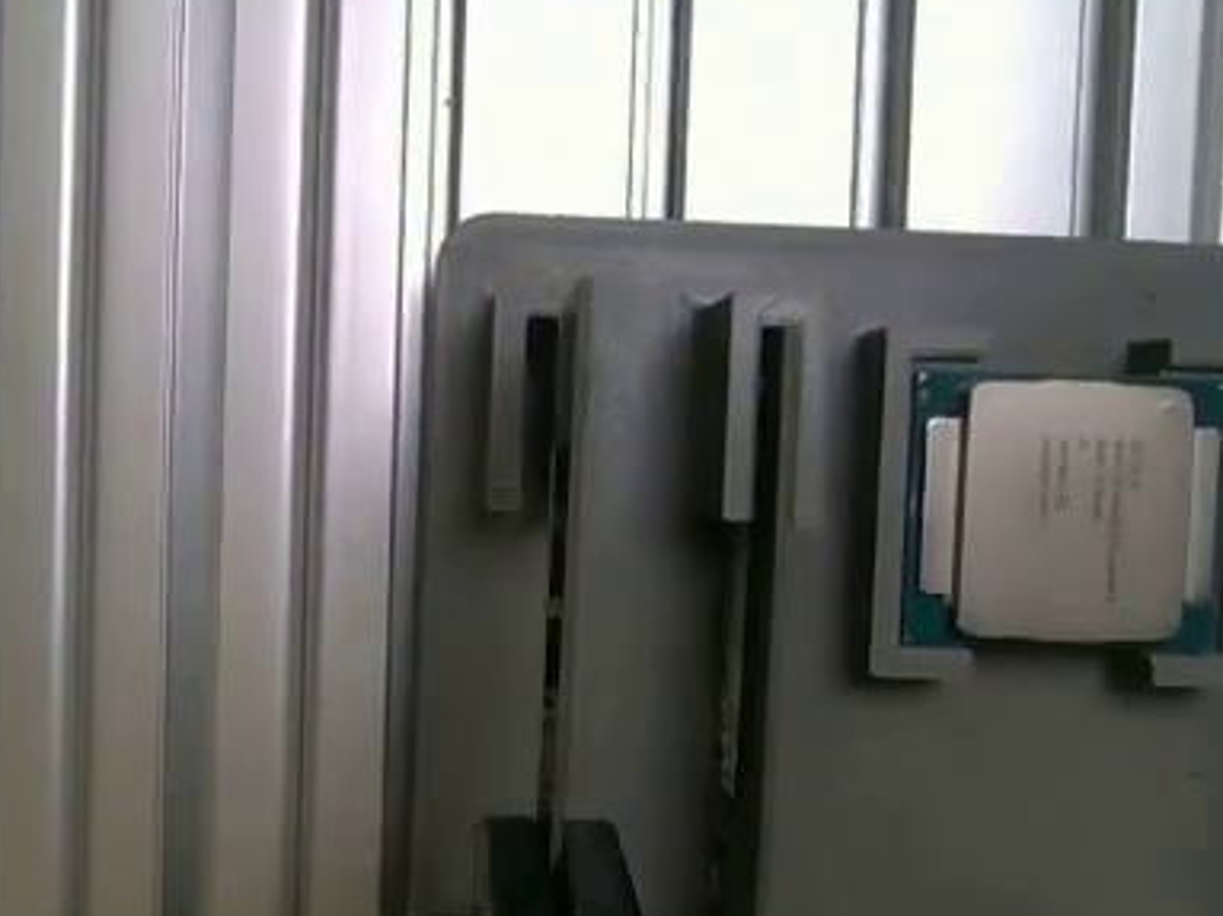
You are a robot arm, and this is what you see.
The processor chip is roughly 39 millimetres across.
